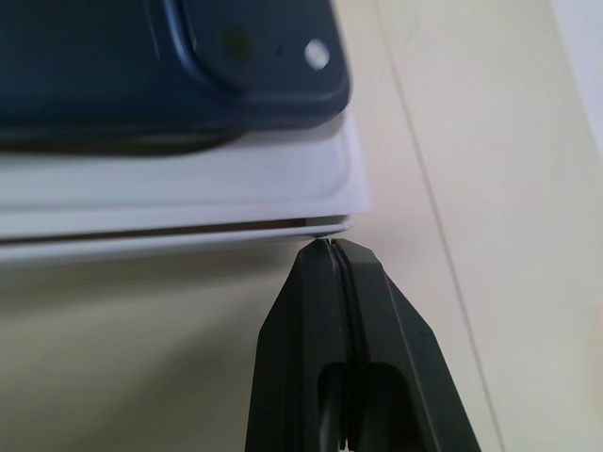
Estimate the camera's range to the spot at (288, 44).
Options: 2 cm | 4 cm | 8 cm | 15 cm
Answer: 8 cm
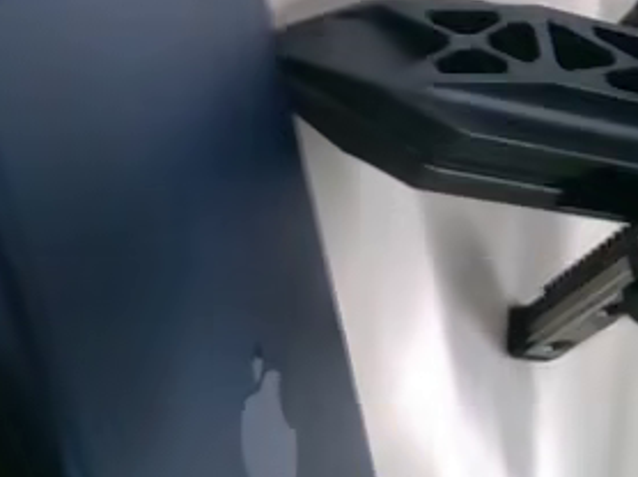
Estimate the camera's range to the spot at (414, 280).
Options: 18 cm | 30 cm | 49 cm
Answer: 18 cm
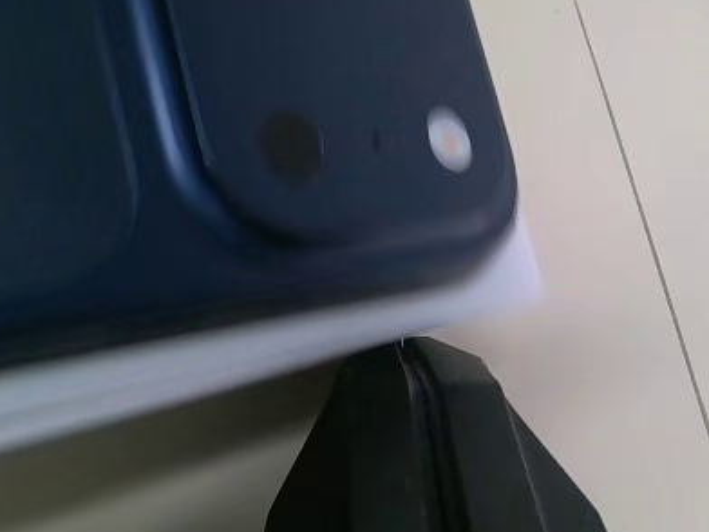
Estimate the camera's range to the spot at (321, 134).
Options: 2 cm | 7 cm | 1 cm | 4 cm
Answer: 7 cm
